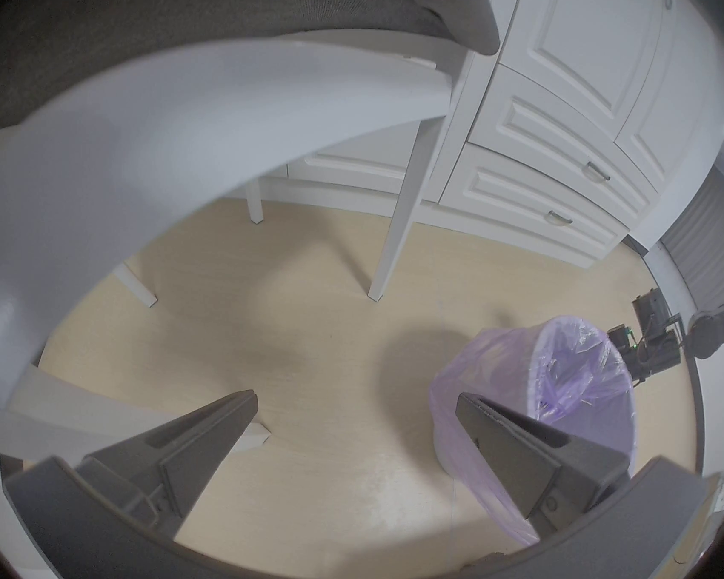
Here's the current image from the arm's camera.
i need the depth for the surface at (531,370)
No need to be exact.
It's about 0.16 m away.
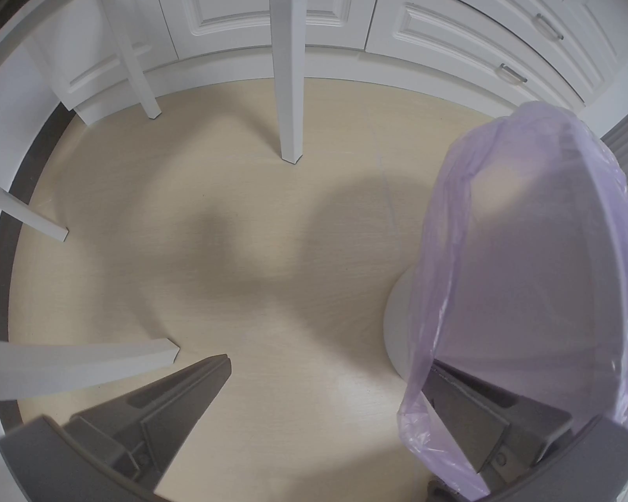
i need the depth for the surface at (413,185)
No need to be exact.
It's about 0.31 m away.
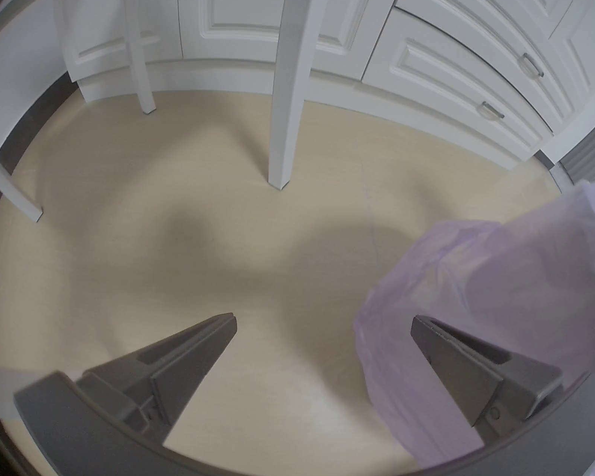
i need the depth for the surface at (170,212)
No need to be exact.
It's about 0.25 m away.
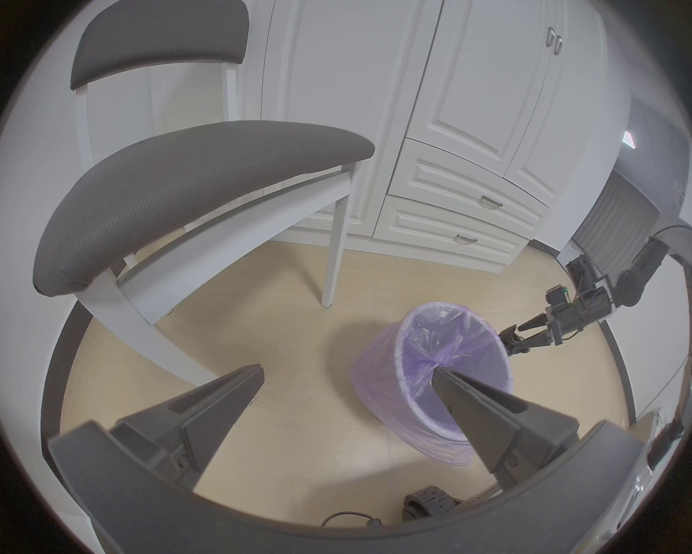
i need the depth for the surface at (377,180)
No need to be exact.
It's about 0.54 m away.
